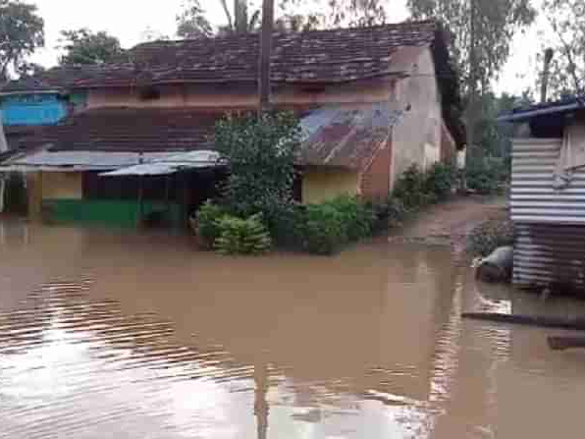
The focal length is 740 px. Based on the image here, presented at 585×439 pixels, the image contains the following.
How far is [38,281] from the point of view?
11.1 metres

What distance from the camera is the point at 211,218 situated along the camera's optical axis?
14.5 metres

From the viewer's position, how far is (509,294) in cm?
1039

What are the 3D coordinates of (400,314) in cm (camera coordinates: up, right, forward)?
(-120, 137, 935)

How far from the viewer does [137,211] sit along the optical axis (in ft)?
62.4

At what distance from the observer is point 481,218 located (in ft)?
57.8

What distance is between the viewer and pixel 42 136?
69.1ft

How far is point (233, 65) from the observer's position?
20857mm

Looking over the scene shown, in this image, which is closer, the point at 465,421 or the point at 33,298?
the point at 465,421

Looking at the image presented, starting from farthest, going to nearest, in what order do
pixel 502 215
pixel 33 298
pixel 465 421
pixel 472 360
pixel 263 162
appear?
pixel 502 215, pixel 263 162, pixel 33 298, pixel 472 360, pixel 465 421

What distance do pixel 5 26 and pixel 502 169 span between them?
75.7 feet

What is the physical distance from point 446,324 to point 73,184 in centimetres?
1379

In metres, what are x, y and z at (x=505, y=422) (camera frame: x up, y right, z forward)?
(-1.50, 1.57, 5.49)

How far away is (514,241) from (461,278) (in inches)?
72.5

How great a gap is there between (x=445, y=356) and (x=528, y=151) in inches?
139

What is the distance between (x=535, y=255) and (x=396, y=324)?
2303mm

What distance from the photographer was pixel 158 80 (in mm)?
20994

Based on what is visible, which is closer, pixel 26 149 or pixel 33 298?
pixel 33 298

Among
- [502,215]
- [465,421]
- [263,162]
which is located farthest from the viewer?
[502,215]

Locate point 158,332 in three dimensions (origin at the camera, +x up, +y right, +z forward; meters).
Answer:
(-1.23, -1.46, 8.02)

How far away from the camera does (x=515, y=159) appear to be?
9.70 metres

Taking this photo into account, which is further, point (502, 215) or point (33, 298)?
point (502, 215)

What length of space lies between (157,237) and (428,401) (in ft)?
37.0
